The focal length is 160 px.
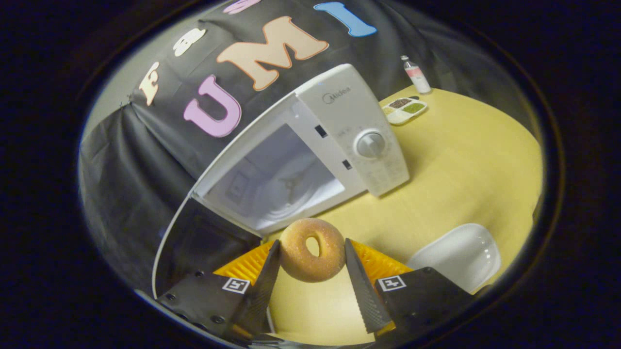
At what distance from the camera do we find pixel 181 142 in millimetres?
585

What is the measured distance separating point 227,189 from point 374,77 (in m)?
0.680

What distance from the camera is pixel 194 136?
22.89 inches

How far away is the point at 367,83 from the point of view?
48.2cm

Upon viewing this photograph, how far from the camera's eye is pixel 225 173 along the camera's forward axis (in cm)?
26.3

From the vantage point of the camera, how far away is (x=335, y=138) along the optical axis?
0.637ft

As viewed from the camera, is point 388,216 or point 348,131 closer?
point 348,131

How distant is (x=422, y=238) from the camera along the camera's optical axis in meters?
0.178

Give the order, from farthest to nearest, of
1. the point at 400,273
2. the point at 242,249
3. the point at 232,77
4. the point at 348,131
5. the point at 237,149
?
the point at 232,77, the point at 242,249, the point at 237,149, the point at 348,131, the point at 400,273

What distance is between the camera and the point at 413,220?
0.211 m

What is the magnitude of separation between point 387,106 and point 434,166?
358 millimetres

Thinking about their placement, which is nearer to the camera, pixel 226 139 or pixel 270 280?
pixel 270 280

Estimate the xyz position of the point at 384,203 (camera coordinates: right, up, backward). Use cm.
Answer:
(13.9, -5.6, -27.2)

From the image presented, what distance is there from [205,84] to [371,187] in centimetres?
75.0

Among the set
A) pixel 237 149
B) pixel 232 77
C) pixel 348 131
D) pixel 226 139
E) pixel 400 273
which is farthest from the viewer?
pixel 226 139

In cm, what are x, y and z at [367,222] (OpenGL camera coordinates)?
(10.6, -9.5, -26.6)

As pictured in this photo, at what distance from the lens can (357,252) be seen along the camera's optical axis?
0.114 meters

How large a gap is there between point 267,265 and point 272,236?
322 mm

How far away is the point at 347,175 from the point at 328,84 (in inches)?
6.94

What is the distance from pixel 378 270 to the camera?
8.0cm

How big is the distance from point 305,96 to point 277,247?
0.599 feet

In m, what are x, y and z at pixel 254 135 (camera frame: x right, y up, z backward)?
(-0.085, 0.071, -0.213)

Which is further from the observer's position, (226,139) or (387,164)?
(226,139)
